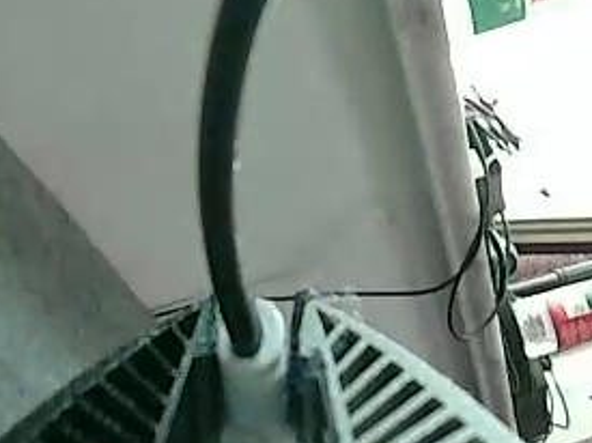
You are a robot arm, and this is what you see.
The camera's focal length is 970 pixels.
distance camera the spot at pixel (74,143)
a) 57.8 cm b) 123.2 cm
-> a
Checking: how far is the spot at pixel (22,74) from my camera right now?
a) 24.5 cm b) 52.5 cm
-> b
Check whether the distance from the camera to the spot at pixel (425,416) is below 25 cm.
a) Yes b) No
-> a
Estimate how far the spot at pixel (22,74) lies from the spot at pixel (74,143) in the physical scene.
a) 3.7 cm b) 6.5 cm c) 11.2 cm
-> b
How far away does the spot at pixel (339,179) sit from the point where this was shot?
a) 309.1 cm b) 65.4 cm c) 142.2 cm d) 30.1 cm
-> b
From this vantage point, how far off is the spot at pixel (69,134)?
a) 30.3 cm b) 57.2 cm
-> b
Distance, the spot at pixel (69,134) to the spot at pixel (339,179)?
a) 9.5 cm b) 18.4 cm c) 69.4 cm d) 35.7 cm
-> b
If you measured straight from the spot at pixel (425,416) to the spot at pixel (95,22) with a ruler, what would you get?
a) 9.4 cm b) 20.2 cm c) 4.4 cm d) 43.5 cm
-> d
